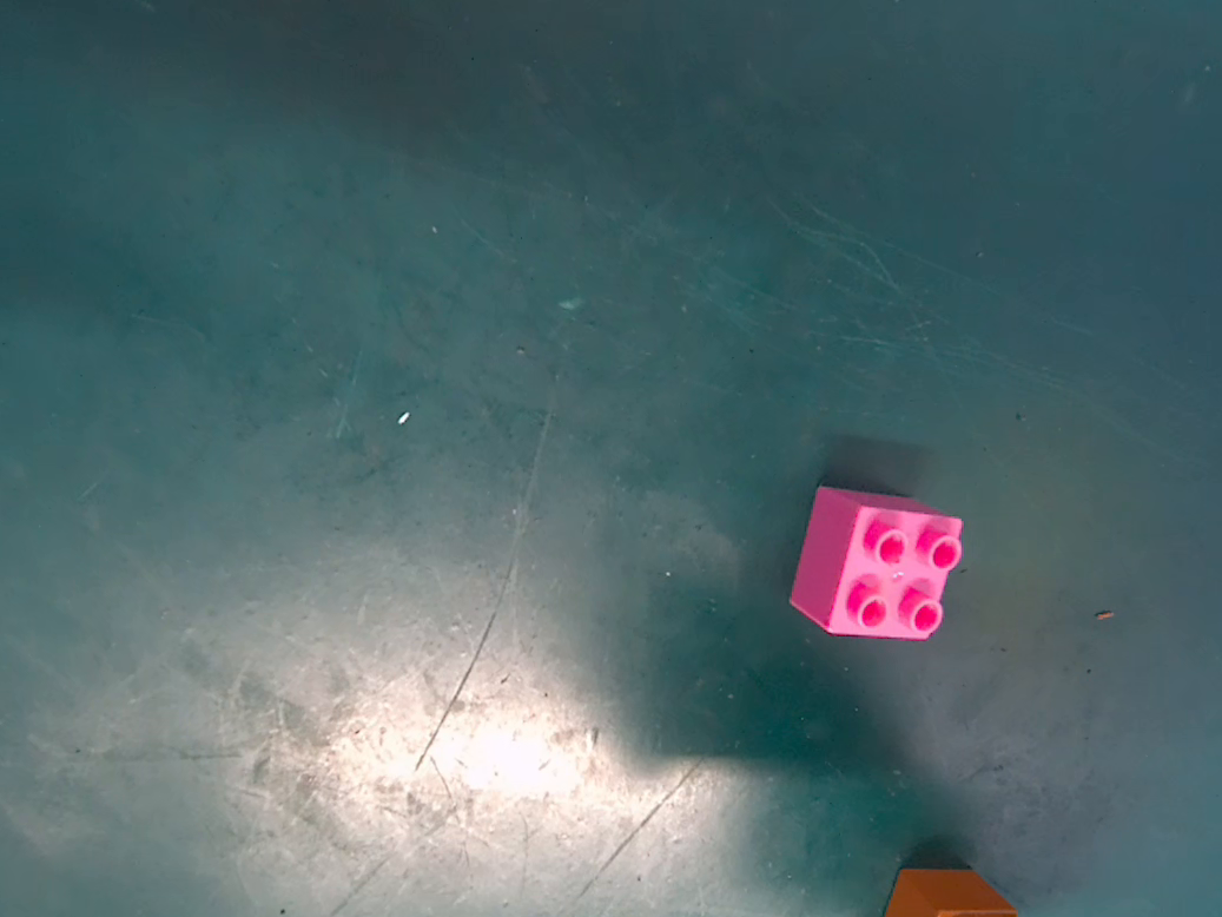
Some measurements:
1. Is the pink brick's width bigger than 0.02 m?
yes
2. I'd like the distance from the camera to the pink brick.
0.201 m
